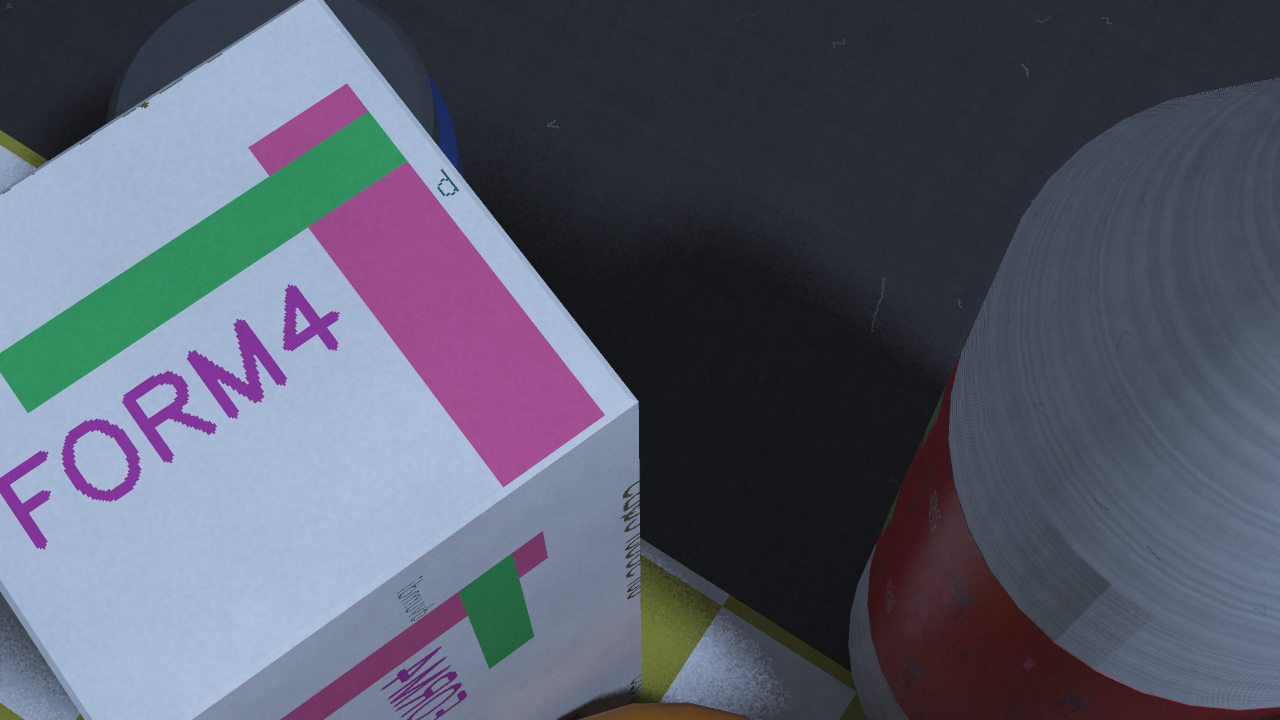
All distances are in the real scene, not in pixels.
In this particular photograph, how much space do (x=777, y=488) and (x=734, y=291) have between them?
1.84 inches

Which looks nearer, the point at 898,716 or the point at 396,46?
the point at 396,46

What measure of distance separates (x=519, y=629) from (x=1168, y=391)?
11.1 centimetres

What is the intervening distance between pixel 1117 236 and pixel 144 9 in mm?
309

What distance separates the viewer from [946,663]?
0.334 m

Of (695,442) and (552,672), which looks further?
(695,442)

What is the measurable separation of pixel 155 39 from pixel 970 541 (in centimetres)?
16.7

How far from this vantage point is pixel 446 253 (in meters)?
0.243

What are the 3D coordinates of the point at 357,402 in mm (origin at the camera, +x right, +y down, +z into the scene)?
(-33, 5, 236)

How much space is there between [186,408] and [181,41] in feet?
0.434

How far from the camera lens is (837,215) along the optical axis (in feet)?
1.517

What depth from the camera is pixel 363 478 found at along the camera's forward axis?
23.3 centimetres

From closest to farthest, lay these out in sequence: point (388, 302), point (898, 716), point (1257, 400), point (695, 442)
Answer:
1. point (1257, 400)
2. point (388, 302)
3. point (898, 716)
4. point (695, 442)

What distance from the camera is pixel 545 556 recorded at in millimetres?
270

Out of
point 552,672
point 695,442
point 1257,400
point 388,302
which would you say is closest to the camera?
point 1257,400

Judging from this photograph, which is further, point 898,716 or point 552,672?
point 898,716

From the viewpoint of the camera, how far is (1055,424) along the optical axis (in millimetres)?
242

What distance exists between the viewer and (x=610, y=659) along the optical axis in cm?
36.8

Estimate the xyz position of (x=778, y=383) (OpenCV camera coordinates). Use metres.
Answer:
(0.031, 0.005, 0.449)

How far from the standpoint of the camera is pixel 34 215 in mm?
244

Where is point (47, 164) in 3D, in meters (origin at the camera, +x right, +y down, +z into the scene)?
(-0.072, -0.024, 0.247)

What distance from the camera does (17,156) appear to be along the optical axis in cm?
46.7

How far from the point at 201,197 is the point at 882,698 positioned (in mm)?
203
